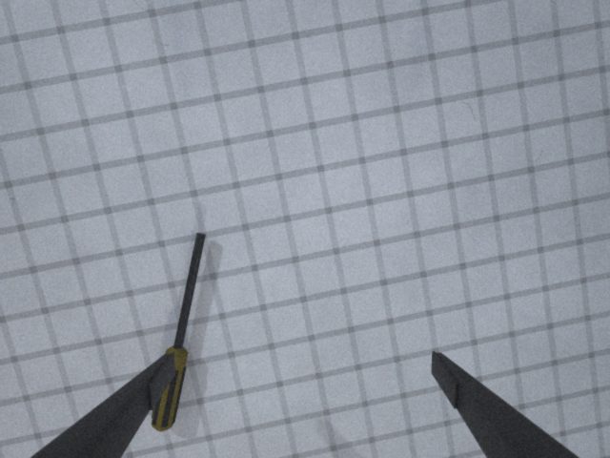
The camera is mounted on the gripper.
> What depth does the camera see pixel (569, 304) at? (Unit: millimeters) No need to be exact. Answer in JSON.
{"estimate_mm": 218}
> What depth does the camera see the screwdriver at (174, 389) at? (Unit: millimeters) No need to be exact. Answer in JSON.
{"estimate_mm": 200}
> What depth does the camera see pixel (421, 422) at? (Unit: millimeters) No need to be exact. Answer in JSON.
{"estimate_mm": 221}
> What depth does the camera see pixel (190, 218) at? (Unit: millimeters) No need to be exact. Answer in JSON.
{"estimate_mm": 201}
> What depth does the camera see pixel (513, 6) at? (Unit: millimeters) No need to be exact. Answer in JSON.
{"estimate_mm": 197}
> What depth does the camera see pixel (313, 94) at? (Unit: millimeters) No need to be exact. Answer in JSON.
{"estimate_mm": 197}
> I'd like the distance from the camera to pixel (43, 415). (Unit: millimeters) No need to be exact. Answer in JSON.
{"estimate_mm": 208}
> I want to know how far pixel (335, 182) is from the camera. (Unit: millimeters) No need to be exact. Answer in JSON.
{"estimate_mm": 203}
